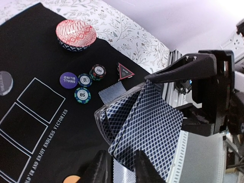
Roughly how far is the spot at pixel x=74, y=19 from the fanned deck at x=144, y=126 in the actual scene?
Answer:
368mm.
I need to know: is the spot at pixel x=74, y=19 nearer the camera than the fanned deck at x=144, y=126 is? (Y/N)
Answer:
N.
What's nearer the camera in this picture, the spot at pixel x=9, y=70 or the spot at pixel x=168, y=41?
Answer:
The spot at pixel x=9, y=70.
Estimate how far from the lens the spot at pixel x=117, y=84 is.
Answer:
372mm.
